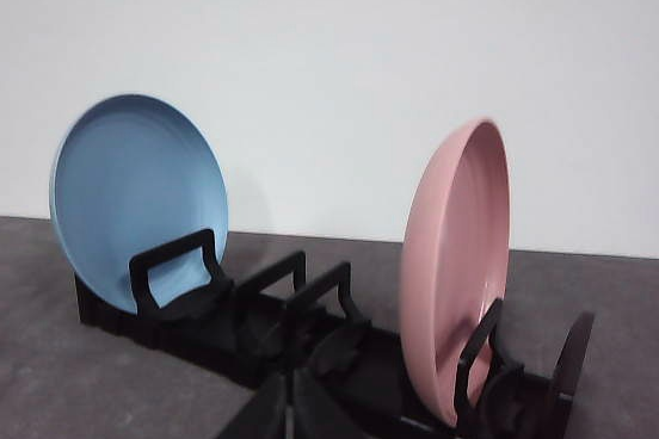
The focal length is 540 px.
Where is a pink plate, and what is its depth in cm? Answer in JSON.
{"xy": [450, 264], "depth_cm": 38.5}
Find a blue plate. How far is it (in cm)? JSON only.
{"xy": [140, 196], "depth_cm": 50.7}
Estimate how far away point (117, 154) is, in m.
0.48
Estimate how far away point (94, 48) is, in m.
0.71
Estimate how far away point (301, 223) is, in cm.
74.9
